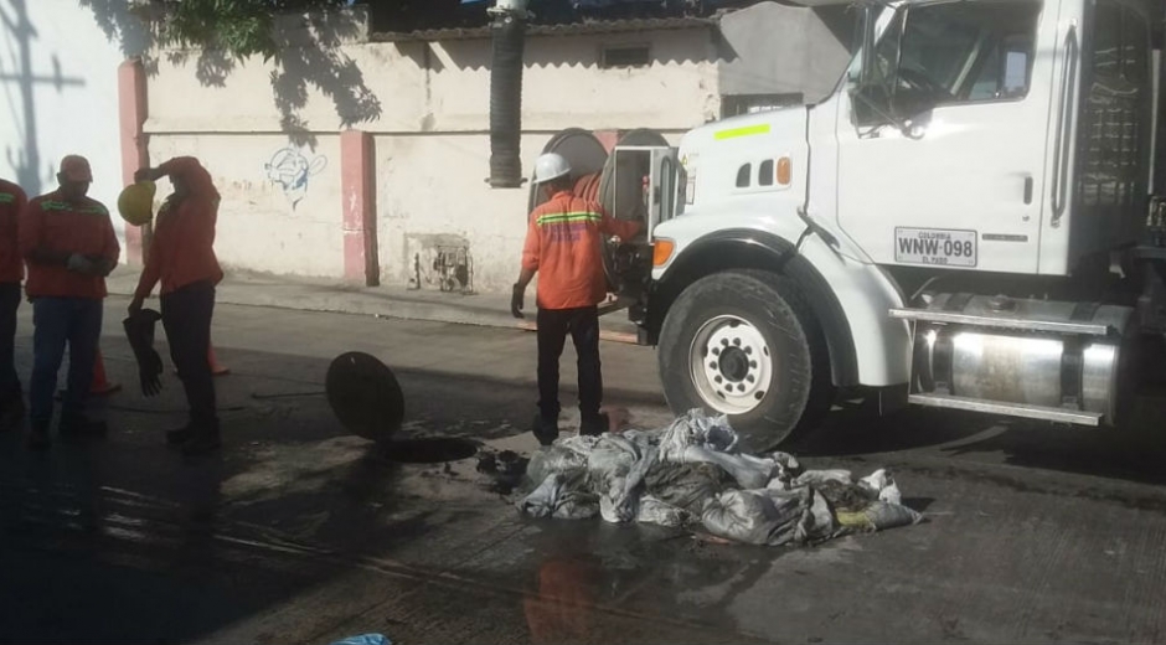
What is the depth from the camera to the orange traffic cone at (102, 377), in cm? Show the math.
Opposite edges: (97, 349), (120, 389)
Real size parallel to the image plane: about 32.7 cm
Size in the image = sqrt((120 - 97)^2 + (389 - 349)^2) = 46 px
Focal length: about 1280 px
Depth = focal length * real size / size in the image = 1280 * 32.7 / 46 = 909.9 cm
